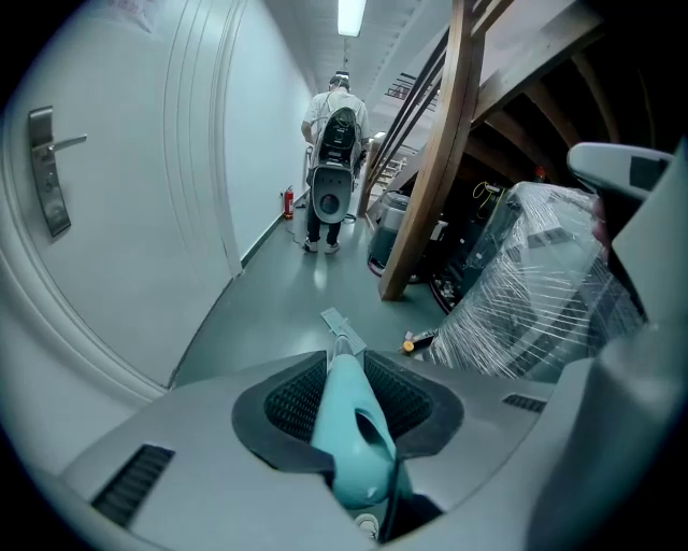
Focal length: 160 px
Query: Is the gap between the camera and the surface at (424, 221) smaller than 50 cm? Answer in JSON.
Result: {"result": false}
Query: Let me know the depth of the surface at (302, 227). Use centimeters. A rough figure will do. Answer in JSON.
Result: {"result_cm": 244}
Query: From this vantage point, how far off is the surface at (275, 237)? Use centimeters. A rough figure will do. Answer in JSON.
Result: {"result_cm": 209}
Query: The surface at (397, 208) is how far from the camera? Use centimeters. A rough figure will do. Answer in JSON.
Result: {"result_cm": 134}
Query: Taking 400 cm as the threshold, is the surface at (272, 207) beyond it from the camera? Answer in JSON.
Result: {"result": false}
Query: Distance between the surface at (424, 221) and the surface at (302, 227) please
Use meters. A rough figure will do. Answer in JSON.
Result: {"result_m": 1.91}
